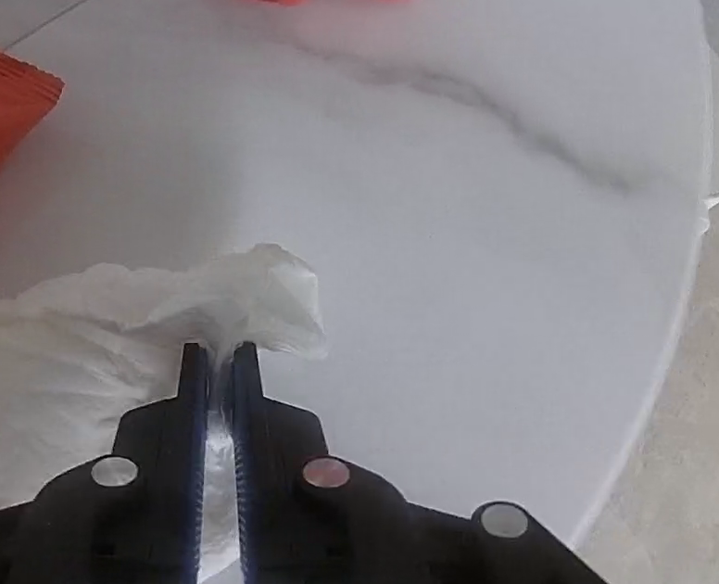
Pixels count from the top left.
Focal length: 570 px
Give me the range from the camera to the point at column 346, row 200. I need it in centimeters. roughly 15.1 centimeters
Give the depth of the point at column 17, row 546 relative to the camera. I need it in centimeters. roughly 5.8 centimeters
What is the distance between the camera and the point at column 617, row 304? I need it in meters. roughly 0.162 meters
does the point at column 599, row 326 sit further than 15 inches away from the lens no
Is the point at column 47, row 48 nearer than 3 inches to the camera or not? no
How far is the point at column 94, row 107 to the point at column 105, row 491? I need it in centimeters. roughly 11.5 centimeters
